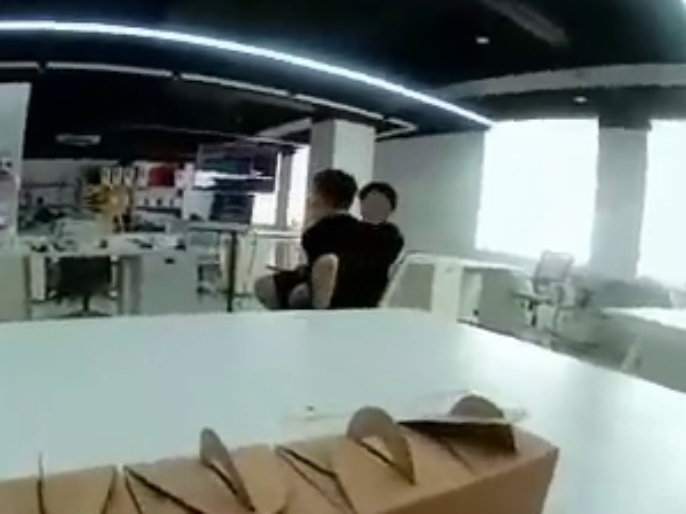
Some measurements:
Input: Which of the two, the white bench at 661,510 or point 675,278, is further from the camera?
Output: I'd go with point 675,278.
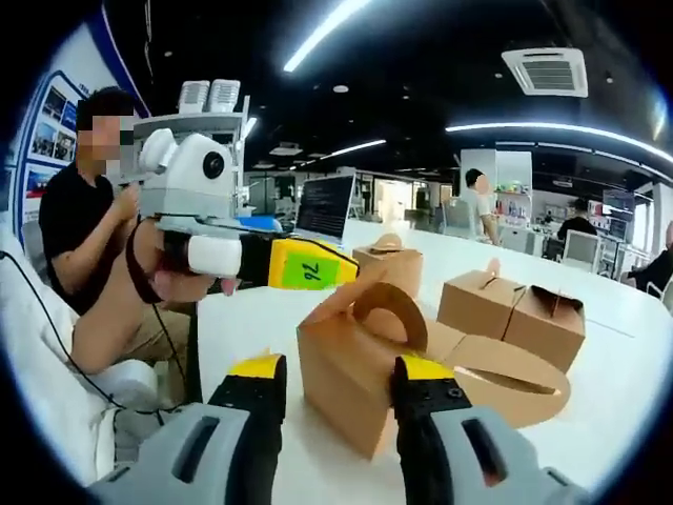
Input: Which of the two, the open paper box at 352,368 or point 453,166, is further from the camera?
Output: I'd go with point 453,166.
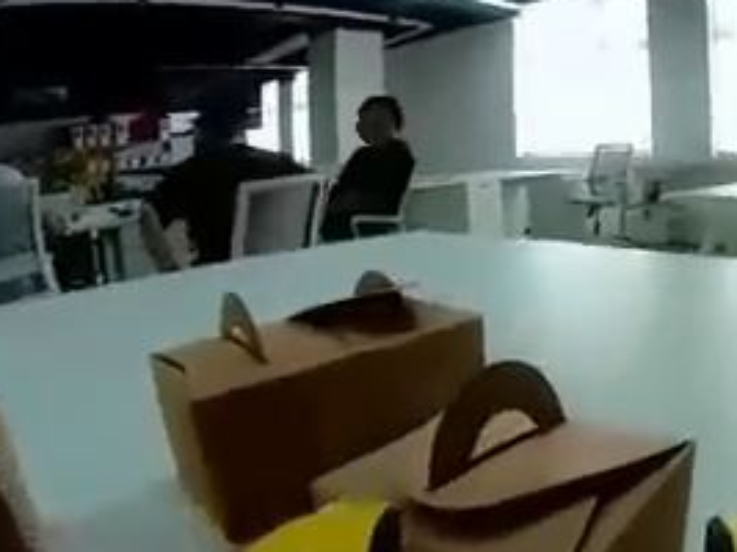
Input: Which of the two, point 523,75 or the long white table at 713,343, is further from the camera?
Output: I'd go with point 523,75.
